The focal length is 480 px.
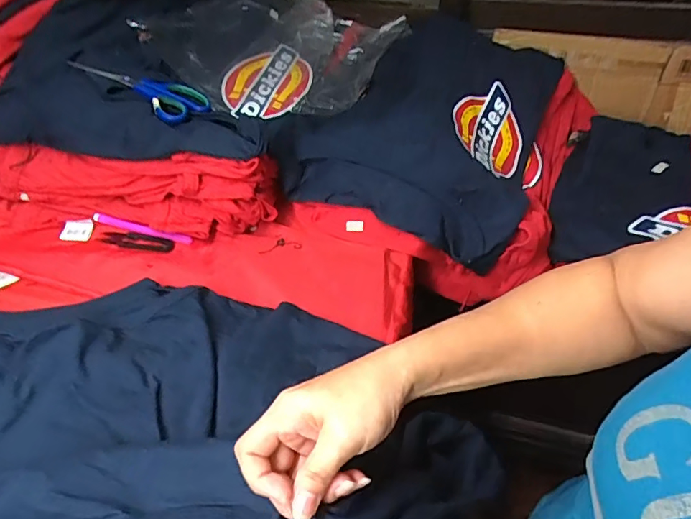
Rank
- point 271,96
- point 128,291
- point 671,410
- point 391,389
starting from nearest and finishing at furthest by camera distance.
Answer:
1. point 671,410
2. point 391,389
3. point 128,291
4. point 271,96

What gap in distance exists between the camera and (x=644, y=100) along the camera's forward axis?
939 mm

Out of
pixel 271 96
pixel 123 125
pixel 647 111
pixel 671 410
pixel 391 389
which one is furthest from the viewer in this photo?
pixel 647 111

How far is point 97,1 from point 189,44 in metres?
0.132

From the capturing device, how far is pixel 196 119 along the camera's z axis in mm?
615

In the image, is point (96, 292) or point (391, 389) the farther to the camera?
point (96, 292)

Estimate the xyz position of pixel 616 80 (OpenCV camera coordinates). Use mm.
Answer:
(528, -348, 943)

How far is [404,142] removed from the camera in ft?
2.111

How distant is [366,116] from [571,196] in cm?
34.1

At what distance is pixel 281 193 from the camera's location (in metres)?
0.644

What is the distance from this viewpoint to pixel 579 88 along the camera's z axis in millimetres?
959

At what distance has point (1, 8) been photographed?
60.8cm

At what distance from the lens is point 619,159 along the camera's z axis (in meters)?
0.808

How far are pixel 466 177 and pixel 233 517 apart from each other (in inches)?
19.29

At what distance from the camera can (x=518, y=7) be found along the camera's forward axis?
0.937 m

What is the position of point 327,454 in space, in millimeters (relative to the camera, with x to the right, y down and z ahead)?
(-11, 122, 303)

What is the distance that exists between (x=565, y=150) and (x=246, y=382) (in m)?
0.728

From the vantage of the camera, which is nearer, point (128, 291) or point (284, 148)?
point (128, 291)

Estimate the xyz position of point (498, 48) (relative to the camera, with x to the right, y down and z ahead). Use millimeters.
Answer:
(287, -396, 909)

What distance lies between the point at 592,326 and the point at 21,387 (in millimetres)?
476

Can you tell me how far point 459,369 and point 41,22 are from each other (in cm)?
71.2

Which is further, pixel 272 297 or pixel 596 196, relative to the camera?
pixel 596 196

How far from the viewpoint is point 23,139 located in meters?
0.607
